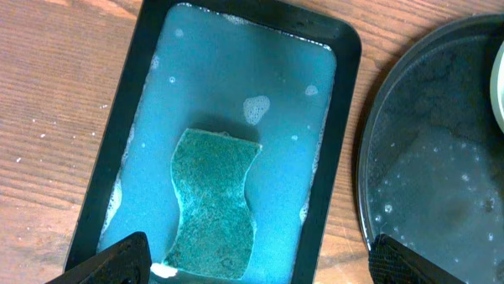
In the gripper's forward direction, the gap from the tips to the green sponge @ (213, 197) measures 129mm.
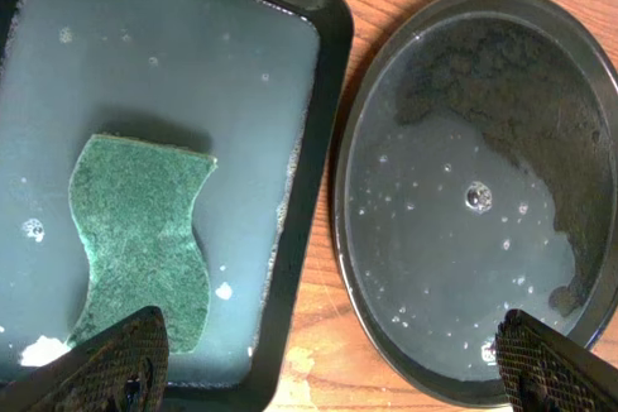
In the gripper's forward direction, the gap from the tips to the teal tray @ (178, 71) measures 183mm.
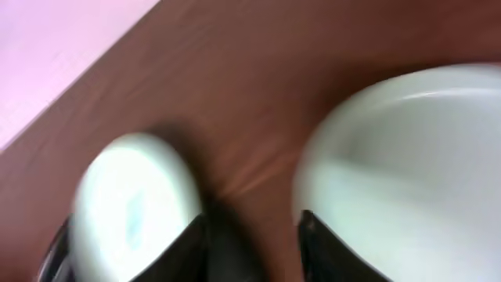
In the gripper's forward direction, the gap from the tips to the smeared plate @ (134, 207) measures 167mm.
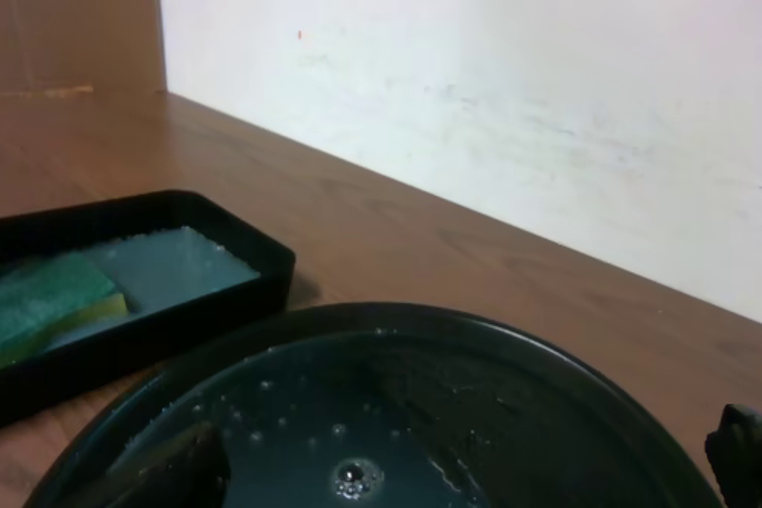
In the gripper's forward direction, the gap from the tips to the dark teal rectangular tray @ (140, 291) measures 277mm.
